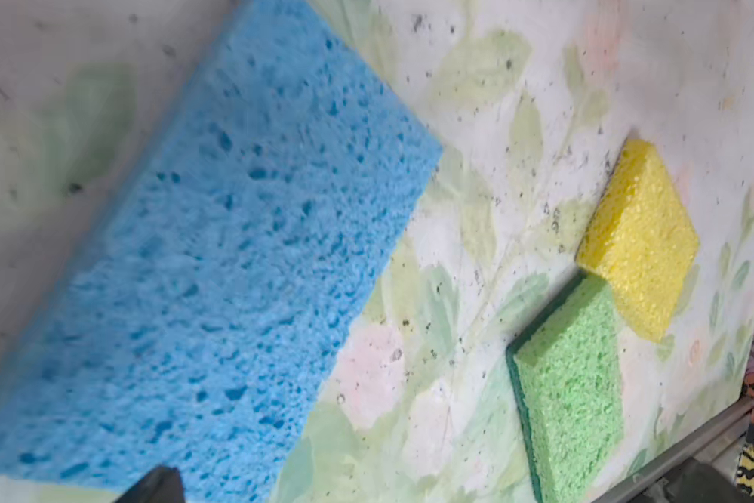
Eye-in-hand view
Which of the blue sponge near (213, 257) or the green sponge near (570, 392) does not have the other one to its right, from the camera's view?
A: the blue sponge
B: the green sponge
B

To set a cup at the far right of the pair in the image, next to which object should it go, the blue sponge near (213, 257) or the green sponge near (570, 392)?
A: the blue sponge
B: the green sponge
B

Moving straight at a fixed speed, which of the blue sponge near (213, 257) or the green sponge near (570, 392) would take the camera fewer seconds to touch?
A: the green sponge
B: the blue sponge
B

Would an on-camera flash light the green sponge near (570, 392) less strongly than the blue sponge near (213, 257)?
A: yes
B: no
A

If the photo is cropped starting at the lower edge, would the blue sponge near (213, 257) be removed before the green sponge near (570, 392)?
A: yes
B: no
B

